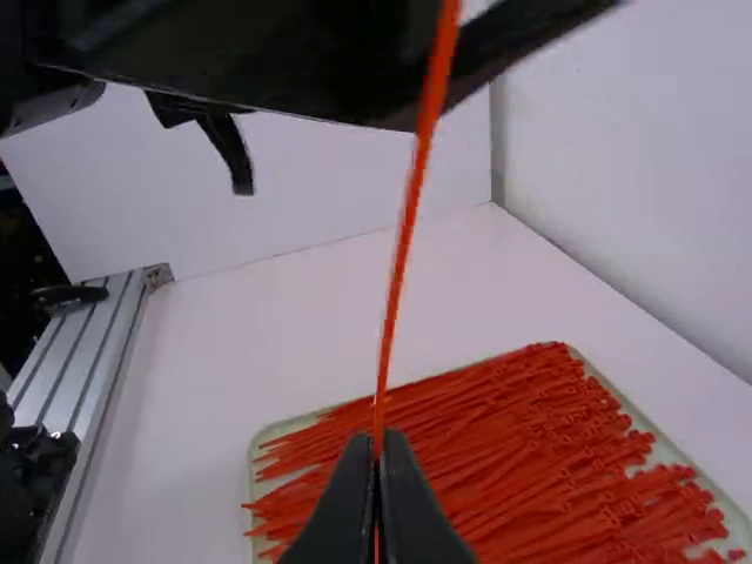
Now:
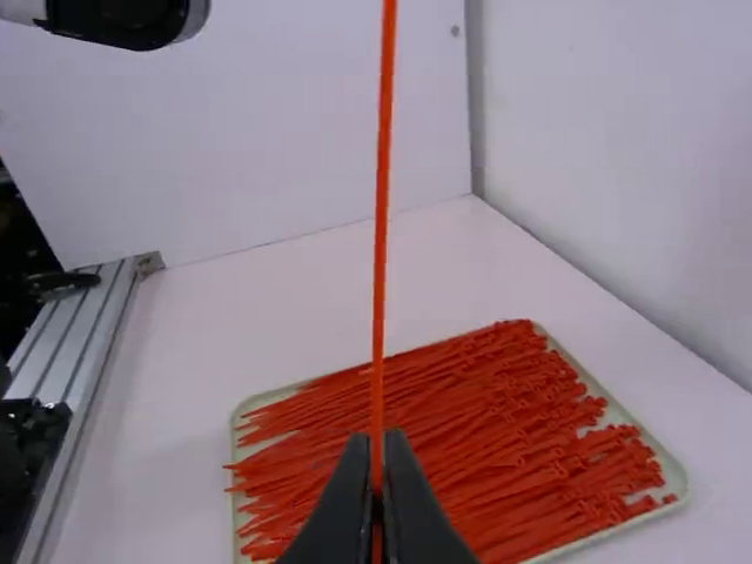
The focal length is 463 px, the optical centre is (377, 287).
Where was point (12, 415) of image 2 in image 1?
[16, 445]
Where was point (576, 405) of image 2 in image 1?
[622, 441]
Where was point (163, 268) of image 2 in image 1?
[173, 281]
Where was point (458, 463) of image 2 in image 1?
[497, 506]
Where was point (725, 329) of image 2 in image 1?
out of view
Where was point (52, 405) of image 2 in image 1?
[58, 435]
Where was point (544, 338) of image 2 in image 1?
[581, 364]
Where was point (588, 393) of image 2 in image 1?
[633, 426]
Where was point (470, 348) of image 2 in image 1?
[502, 374]
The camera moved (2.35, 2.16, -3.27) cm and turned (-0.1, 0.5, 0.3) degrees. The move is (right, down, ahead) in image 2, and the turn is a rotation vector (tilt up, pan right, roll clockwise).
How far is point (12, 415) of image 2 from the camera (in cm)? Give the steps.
In image 1: (16, 445)
Lens distortion: small
Without the rotation = (16, 445) rotated by (0.1, -0.5, -0.3) degrees = (11, 447)
Disparity in y = 447 - 415 = 32 px
Pixels from centre = 447 - 287 = 160 px
Depth = (focal length * move down - pixels from centre * move ahead) / disparity = (463 * 2.16 - 160 * (-3.27)) / 32 = (1000.08 - (-523.2)) / 32 = 1523.28 / 32 = 47.6 cm
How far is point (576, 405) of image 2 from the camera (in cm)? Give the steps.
In image 1: (622, 441)
Lens distortion: small
Without the rotation = (622, 441) rotated by (0.1, -0.5, -0.3) degrees = (618, 438)
Disparity in x = 618 - 576 = 42 px
Pixels from centre = 618 - 377 = 241 px
Depth = (focal length * move right - pixels from centre * move ahead) / disparity = (463 * 2.35 - 241 * (-3.27)) / 42 = (1088.05 - (-788.07)) / 42 = 1876.12 / 42 = 44.7 cm
